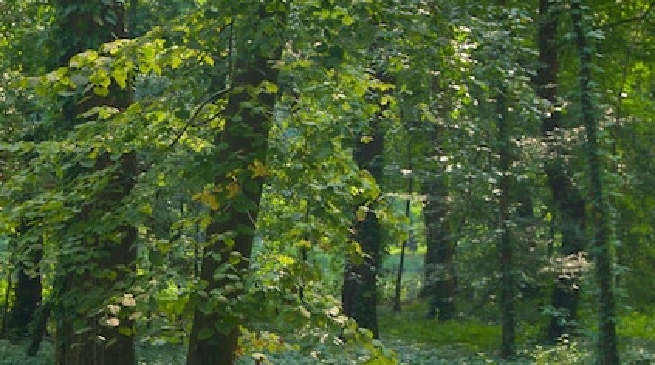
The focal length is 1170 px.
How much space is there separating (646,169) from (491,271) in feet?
15.9

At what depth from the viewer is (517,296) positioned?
75.7 ft

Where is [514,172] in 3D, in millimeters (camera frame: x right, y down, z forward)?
(3328, -190, 21462)

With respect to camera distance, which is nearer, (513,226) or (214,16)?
(214,16)

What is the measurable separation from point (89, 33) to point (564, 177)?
1515 centimetres

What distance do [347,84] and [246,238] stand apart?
4.60ft

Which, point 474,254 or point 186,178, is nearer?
point 186,178

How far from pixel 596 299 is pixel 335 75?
1372cm

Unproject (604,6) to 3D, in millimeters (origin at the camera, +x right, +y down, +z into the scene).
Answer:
(5746, -3681, 25056)

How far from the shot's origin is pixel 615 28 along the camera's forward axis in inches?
1013

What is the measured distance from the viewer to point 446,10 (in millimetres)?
11504

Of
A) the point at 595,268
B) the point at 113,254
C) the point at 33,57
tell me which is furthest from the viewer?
the point at 595,268

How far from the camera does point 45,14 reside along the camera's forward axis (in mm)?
11346

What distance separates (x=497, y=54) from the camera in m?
17.1

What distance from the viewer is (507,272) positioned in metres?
21.6

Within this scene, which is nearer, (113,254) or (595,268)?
(113,254)

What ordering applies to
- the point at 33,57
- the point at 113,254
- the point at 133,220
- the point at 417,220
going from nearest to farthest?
the point at 133,220, the point at 113,254, the point at 33,57, the point at 417,220

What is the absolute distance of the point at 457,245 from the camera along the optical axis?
25.4 metres

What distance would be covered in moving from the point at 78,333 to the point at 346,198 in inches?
98.1

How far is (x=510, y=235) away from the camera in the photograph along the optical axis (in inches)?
855

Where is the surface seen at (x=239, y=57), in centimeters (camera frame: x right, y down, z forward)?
(-66, -93, 870)

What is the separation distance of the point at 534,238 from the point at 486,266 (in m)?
1.05

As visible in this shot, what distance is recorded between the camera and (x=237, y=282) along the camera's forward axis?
8.21m
